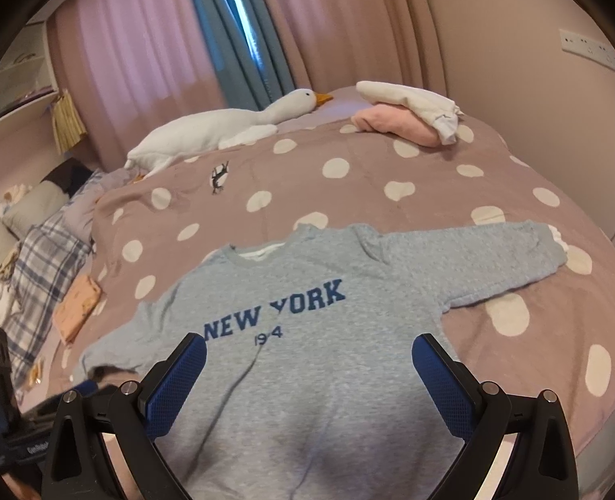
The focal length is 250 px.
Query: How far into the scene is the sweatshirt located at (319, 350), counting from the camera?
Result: Around 10.4 inches.
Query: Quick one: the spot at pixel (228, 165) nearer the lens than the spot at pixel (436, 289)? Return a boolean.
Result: False
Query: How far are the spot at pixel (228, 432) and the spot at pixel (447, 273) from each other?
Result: Around 12.8 inches.
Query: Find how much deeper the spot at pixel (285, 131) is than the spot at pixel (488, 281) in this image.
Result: Around 21.0 inches.
